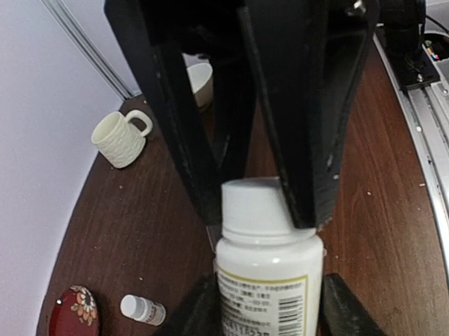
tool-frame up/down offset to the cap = 4 cm up
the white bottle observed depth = 7 cm
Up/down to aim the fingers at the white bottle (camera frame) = up
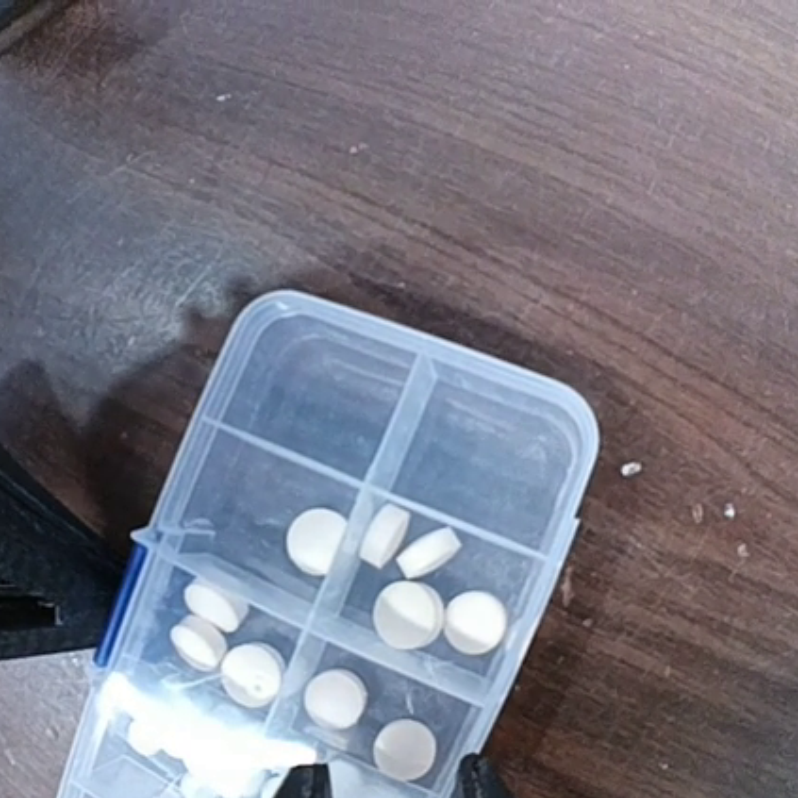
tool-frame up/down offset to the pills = 2 cm up
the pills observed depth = 10 cm
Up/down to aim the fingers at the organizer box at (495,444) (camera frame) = up
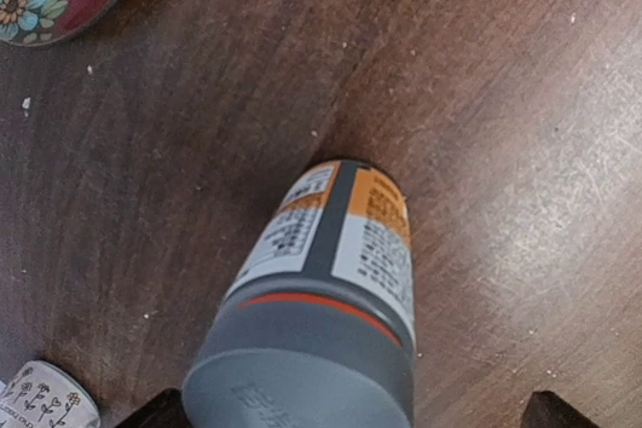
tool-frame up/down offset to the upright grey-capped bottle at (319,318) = 4 cm up
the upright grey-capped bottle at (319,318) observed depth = 8 cm
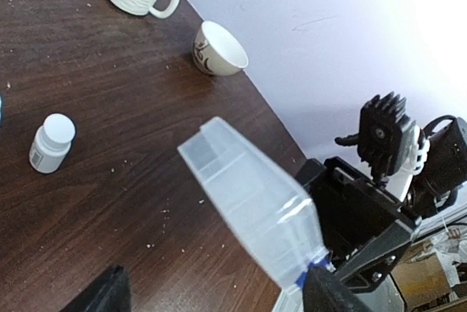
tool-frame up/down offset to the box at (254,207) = 3 cm up
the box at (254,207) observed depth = 9 cm
